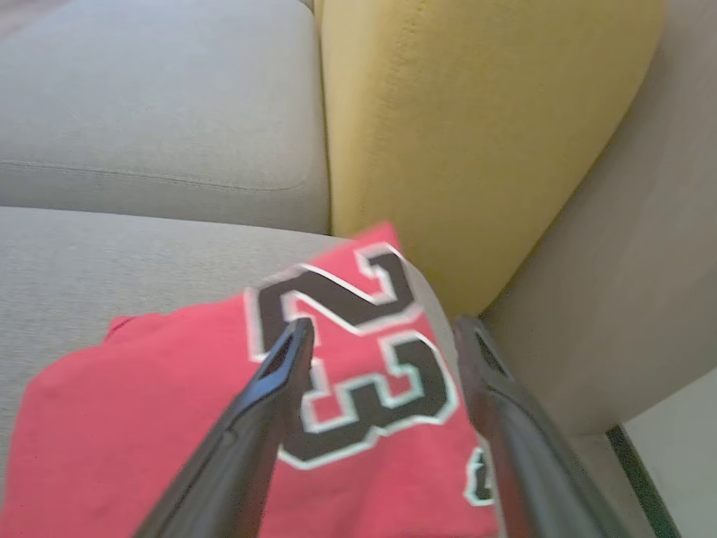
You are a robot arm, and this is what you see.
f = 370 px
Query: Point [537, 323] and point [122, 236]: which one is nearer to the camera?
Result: Point [122, 236]
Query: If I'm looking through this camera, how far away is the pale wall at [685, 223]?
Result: 35 centimetres
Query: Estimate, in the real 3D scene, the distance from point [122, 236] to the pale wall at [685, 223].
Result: 55 centimetres
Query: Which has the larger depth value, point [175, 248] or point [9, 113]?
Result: Point [9, 113]
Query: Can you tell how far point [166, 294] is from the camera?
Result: 30 centimetres
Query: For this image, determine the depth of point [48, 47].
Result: 64 centimetres
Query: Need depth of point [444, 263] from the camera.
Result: 51 centimetres
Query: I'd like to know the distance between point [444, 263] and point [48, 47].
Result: 74 centimetres
